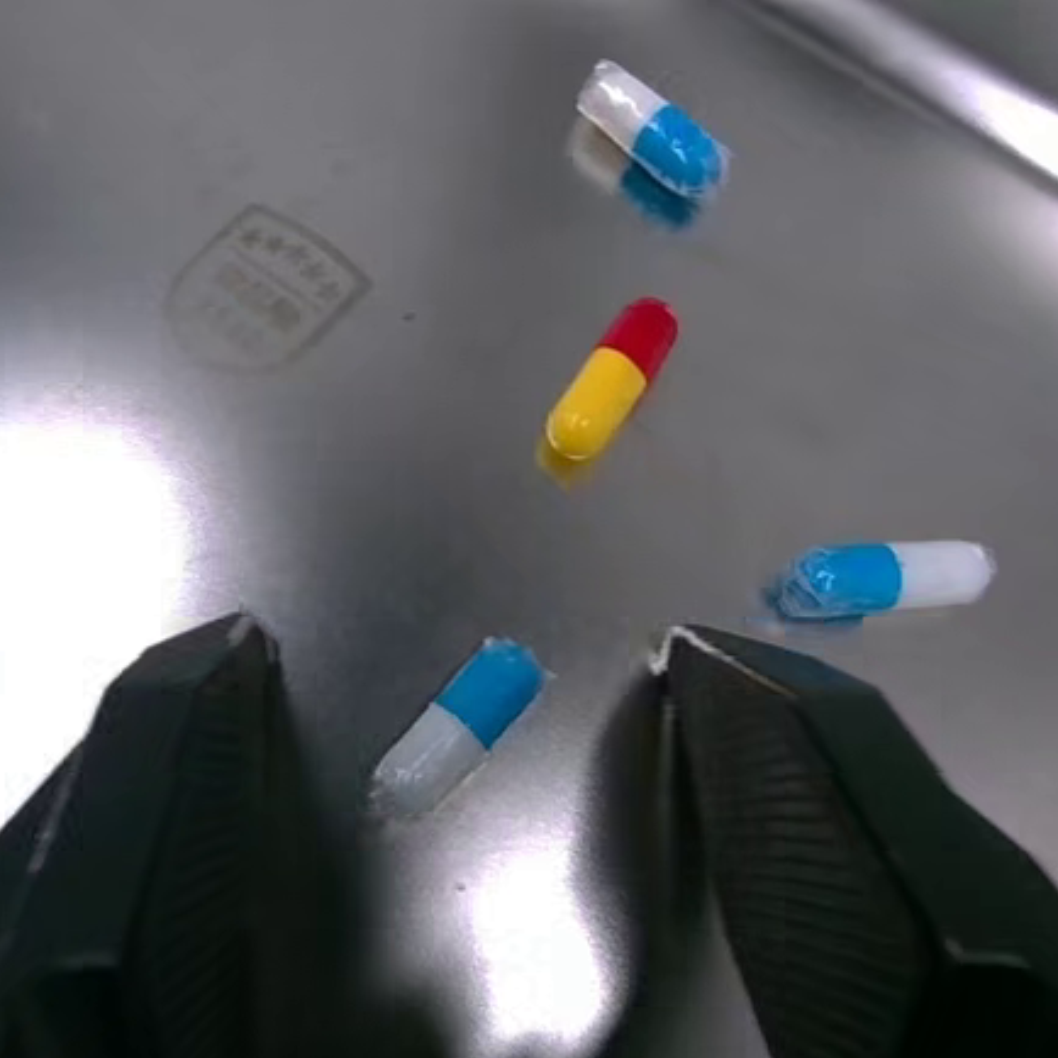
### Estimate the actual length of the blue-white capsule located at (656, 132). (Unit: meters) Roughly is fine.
I make the blue-white capsule located at (656, 132) about 0.02 meters.

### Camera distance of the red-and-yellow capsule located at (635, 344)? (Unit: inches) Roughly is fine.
Its depth is about 4 inches.

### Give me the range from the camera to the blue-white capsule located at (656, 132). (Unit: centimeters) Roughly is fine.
Close to 12 centimeters.

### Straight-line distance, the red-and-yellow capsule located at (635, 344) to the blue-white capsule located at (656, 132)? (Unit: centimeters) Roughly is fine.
It comes to 3 centimeters.

